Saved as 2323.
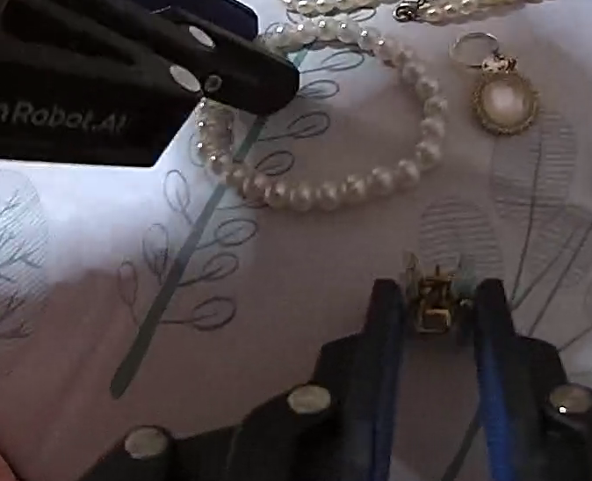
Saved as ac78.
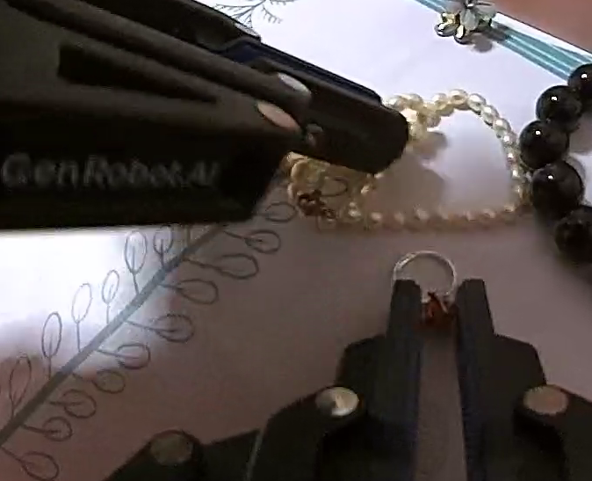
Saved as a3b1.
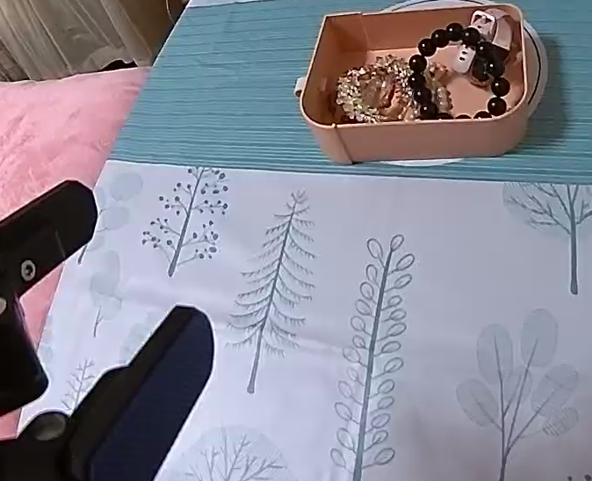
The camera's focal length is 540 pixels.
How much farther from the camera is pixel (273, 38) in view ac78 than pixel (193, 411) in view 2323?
0.062 m

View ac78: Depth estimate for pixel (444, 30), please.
0.179 m

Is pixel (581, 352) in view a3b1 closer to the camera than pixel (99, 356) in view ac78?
no

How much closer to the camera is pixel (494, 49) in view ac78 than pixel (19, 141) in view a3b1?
0.693 m

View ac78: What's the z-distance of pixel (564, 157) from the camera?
0.134 m

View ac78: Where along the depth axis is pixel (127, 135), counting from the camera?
0.068 m

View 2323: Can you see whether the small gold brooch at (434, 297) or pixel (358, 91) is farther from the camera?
pixel (358, 91)

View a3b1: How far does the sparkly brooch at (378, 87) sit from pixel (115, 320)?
0.299 m

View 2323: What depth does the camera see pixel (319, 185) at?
0.148 m

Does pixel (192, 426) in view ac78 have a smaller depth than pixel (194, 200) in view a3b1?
yes

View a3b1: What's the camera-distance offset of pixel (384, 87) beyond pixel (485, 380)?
0.111 m

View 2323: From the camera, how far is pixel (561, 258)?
0.122 m

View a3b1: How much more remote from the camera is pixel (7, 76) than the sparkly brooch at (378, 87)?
1.388 m

